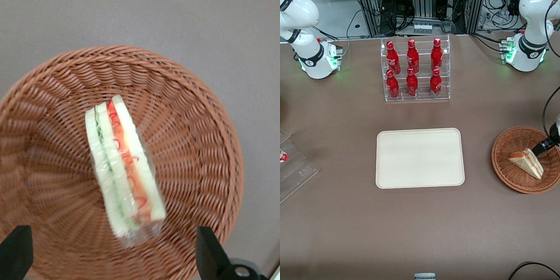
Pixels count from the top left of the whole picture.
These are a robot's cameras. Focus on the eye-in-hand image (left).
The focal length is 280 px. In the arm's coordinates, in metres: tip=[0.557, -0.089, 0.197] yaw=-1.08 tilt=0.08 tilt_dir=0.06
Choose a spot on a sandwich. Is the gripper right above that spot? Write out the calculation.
Sandwich: pixel (121, 170)
Where the gripper would land: (120, 192)
Error right in the picture ≈ 0.001 m
Error up in the picture ≈ 0.017 m
Picture right, in the arm's axes = (cos(yaw), sin(yaw)) = (cos(-1.08), sin(-1.08)) = (0.471, -0.882)
Picture up, in the arm's axes = (-sin(yaw), cos(yaw)) = (0.882, 0.471)
Move = error right × picture right + error up × picture up = 0.001 × (0.471, -0.882) + 0.017 × (0.882, 0.471) = (0.015, 0.007) m
Target = tip + move = (0.557, -0.089) + (0.015, 0.007) = (0.572, -0.082) m
Length of the move = √(0.015² + 0.007²) = 0.017 m
Lined up (within 0.02 m)? 0.017 < 0.02, so yes
